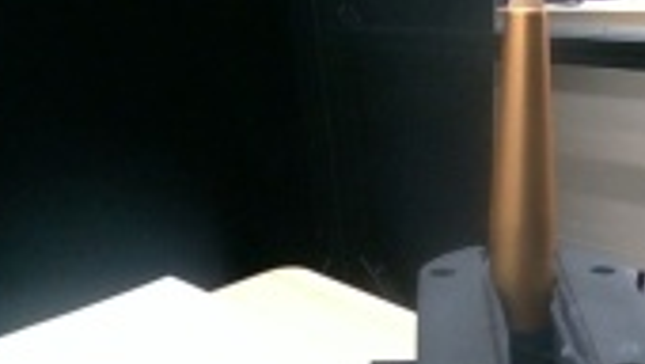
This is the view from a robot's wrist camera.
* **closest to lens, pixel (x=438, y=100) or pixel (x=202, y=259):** pixel (x=438, y=100)
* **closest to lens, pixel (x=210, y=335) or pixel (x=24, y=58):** pixel (x=210, y=335)
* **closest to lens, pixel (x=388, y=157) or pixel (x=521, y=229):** pixel (x=521, y=229)
